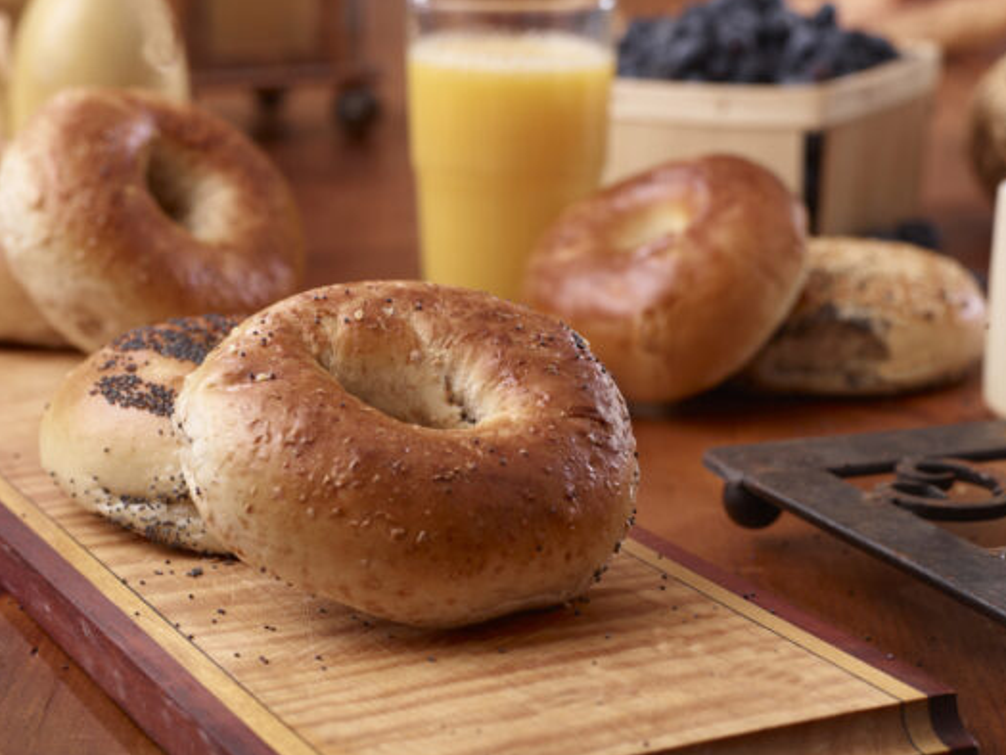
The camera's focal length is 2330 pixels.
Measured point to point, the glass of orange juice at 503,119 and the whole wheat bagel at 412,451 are 33 centimetres apart.
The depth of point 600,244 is 78 centimetres.
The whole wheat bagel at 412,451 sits 56 centimetres from the camera.
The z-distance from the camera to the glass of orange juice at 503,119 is 88 centimetres.
